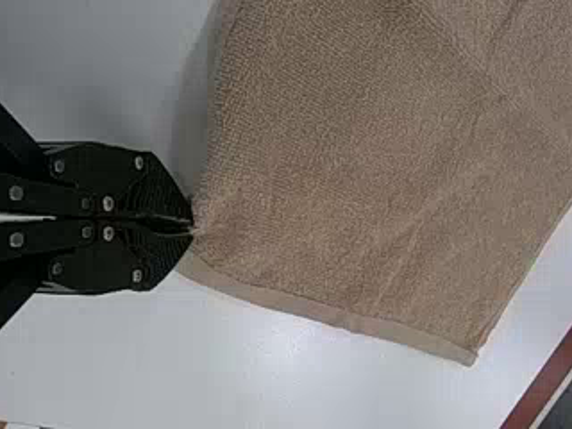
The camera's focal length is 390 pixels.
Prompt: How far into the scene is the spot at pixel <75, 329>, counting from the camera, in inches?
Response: about 10.6 in

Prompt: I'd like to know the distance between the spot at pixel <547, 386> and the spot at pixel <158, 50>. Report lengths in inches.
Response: about 100.4 in

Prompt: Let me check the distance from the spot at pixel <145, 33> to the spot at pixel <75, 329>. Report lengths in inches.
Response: about 7.8 in

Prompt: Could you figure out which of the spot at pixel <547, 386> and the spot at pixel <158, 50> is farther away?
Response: the spot at pixel <547, 386>

